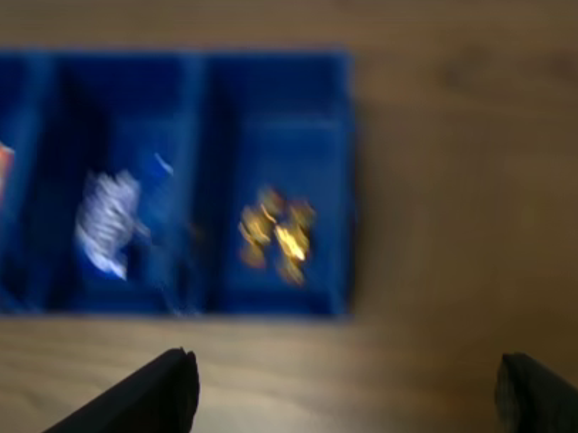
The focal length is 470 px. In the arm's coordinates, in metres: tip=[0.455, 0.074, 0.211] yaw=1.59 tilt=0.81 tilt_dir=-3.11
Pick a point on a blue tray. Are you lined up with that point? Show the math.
Blue tray: at (239, 115)
Spot straight below the gripper: (359, 357)
Error right in the image ≈ -0.095 m
Error up in the image ≈ 0.174 m
Image right, in the arm's axes = (cos(yaw), sin(yaw)) = (cos(1.59), sin(1.59)) = (-0.019, 1.000)
Image up, in the arm's axes = (-sin(yaw), cos(yaw)) = (-1.000, -0.019)
Move = error right * image right + error up * image up = -0.095 * (-0.019, 1.000) + 0.174 * (-1.000, -0.019) = (-0.172, -0.098) m
Goal = tip + move = (0.455, 0.074) + (-0.172, -0.098) = (0.283, -0.024) m
Length of the move = sqrt((-0.172)^2 + (-0.098)^2) = 0.198 m
Lined up (within 0.02 m)? 0.198 >= 0.02, so no
